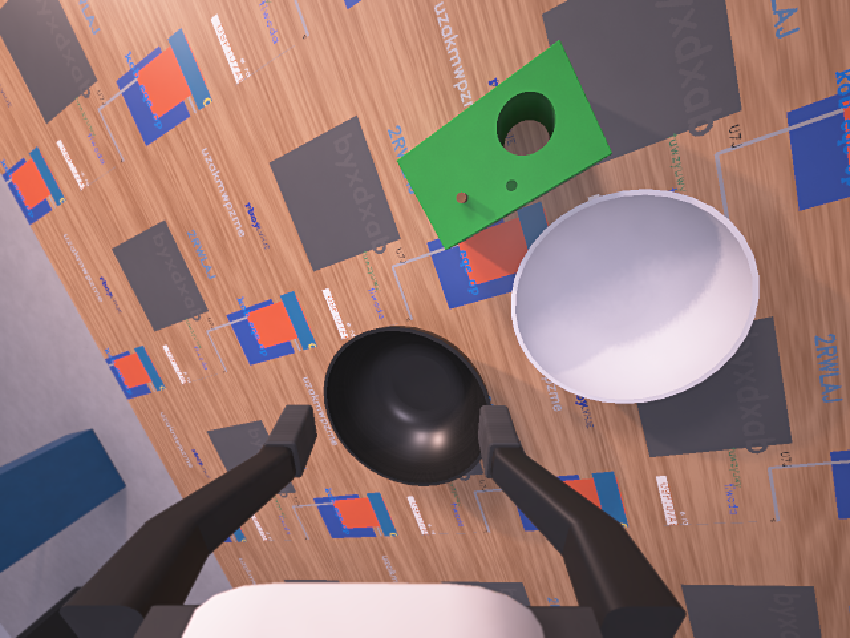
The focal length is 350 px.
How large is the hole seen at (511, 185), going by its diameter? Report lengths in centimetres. ~0.6 centimetres
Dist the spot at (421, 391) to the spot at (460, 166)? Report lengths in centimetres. ~19.4 centimetres
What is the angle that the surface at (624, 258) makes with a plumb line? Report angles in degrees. ~90°
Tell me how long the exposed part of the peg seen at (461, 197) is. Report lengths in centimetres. ~0.7 centimetres
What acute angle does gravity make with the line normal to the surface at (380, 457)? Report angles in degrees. ~72°
